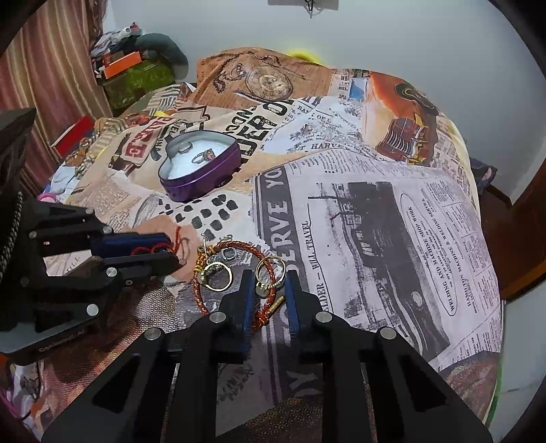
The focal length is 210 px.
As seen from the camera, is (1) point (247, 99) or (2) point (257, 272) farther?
(1) point (247, 99)

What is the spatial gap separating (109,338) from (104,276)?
0.133 feet

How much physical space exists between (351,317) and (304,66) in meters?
0.708

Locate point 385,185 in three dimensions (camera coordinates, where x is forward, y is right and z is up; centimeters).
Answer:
(18.7, 12.2, 4.0)

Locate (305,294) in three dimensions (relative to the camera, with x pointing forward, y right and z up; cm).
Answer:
(9.5, 1.9, -3.3)

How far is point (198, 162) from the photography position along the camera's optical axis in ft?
0.744

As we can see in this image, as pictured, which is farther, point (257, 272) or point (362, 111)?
point (362, 111)

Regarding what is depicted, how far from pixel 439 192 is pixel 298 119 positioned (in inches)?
9.50

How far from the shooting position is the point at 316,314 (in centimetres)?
7.9

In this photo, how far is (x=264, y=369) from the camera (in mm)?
89

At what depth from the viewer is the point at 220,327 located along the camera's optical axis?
0.236 feet

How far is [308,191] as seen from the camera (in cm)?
17.3

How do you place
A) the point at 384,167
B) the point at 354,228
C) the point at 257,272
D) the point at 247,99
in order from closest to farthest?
the point at 257,272, the point at 354,228, the point at 384,167, the point at 247,99

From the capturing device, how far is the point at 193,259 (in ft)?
0.456

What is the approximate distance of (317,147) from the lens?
23.2cm

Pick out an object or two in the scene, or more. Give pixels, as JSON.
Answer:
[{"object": "gold hoop earring", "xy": [269, 272]}, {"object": "red-gold braided bracelet", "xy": [264, 308]}]

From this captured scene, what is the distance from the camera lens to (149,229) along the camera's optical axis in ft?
0.521

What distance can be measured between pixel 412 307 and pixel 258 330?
0.113 metres
